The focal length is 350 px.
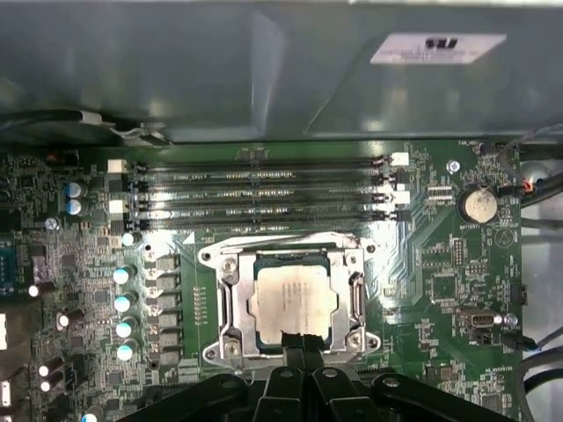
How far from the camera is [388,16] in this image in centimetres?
7.7

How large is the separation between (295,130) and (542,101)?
109 mm

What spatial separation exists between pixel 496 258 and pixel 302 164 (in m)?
0.134

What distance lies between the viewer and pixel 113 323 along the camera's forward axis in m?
0.195

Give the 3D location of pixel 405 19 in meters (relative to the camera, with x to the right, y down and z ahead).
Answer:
(0.028, -0.044, 0.078)

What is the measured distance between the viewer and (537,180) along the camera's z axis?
0.228 m

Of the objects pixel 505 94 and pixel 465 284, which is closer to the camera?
pixel 505 94

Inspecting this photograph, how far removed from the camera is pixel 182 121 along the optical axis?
0.557ft

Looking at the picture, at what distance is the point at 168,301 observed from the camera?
0.623 feet

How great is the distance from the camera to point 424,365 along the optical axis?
0.211 metres

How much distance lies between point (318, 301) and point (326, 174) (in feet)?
0.238

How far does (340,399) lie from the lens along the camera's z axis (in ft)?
0.302

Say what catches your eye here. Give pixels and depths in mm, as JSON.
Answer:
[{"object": "cpu", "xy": [295, 294], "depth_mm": 195}, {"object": "green motherboard", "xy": [440, 265], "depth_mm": 210}, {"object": "case wall", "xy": [265, 79], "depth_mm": 114}]

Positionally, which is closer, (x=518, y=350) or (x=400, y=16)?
(x=400, y=16)

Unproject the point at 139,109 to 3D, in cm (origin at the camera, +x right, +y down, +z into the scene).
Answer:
(-6.0, -4.5, 14.8)

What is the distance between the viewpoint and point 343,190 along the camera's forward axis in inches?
7.94

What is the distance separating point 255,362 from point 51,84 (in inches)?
6.55

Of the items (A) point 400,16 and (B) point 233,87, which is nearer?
(A) point 400,16
